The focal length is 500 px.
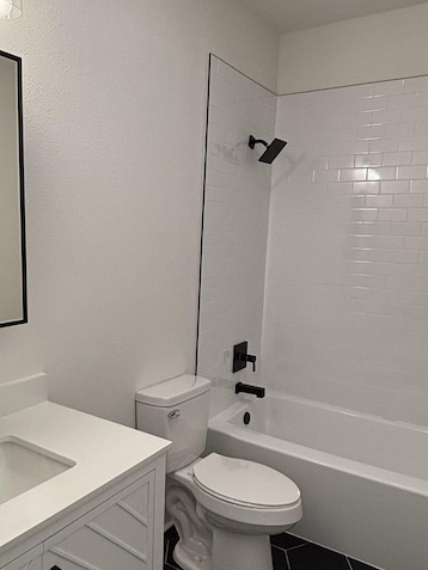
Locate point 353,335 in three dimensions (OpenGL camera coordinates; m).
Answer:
(0.80, -0.30, -3.01)

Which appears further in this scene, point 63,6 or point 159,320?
point 159,320

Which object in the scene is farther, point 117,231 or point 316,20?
point 316,20

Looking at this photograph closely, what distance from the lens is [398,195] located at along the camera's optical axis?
286 cm

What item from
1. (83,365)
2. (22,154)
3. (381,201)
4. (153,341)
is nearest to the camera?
(22,154)

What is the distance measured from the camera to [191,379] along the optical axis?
7.81ft

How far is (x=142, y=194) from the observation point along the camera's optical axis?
2074 millimetres

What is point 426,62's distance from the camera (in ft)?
9.01

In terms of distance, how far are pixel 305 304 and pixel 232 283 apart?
1.82 ft

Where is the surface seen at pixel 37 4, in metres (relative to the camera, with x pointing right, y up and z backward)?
(-0.55, 0.87, -1.54)

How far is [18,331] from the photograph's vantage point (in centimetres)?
156

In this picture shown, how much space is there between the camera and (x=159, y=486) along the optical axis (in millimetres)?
1409

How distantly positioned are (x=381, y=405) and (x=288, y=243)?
1.10 m

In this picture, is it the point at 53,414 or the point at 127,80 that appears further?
the point at 127,80

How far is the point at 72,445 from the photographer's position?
135 centimetres

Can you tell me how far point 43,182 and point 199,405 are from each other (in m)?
1.23

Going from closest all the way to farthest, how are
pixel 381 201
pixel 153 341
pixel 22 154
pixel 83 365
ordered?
pixel 22 154 < pixel 83 365 < pixel 153 341 < pixel 381 201

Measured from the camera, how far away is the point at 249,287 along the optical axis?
10.1 feet

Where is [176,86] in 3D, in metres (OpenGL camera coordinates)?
(-0.17, 0.87, -2.21)

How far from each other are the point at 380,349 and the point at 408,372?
0.18 metres

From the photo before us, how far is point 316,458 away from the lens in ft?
7.89

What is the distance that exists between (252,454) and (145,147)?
1.57 meters

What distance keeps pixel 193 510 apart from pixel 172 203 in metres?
1.39
